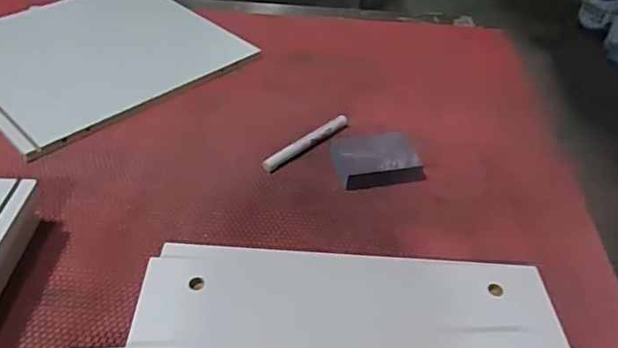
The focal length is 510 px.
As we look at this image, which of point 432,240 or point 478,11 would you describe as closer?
point 432,240

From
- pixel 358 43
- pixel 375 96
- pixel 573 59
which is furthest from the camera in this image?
pixel 573 59

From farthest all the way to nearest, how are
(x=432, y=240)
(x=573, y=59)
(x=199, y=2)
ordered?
(x=573, y=59)
(x=199, y=2)
(x=432, y=240)

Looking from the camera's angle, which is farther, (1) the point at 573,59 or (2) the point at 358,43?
(1) the point at 573,59

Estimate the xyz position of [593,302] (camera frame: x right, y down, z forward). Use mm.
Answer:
(286, 129, 513)

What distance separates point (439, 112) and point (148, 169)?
1.329 feet

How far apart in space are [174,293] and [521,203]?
41.3 centimetres

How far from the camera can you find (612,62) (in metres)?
2.140

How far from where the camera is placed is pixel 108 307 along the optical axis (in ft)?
1.615

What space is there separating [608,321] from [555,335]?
0.083m

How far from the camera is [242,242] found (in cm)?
56.4

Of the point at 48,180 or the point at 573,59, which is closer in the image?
the point at 48,180

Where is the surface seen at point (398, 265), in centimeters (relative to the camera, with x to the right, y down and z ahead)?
(9.2, 9.3, 52.1)

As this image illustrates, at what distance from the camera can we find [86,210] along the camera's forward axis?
1.886ft

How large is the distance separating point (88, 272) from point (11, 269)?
0.079 meters

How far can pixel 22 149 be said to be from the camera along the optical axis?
0.631 meters

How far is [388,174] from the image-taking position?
0.617 m

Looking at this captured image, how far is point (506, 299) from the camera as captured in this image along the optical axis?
48.6 cm

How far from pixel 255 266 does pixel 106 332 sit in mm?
150

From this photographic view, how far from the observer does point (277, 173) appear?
24.94 inches

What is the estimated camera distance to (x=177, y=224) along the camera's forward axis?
1.872ft

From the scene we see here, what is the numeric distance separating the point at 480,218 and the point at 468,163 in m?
0.100

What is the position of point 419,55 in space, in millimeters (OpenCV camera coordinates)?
(177, -191, 816)
